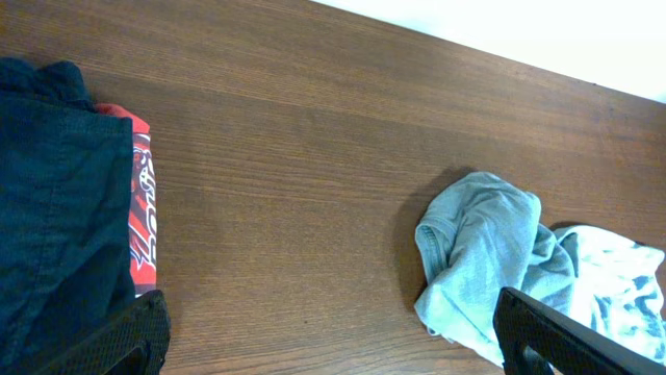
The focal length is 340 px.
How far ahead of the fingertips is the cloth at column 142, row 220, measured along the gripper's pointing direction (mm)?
About 144 millimeters.
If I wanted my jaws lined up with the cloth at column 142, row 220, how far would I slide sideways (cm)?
14.3 centimeters to the left.
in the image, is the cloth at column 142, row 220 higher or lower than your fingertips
Higher.
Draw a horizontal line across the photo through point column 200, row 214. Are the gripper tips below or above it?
Below.
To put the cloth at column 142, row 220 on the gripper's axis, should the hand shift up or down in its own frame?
Down.
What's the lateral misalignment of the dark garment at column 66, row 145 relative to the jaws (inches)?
6.8 inches to the left.
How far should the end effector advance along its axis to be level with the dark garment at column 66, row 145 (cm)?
About 13.5 centimeters.
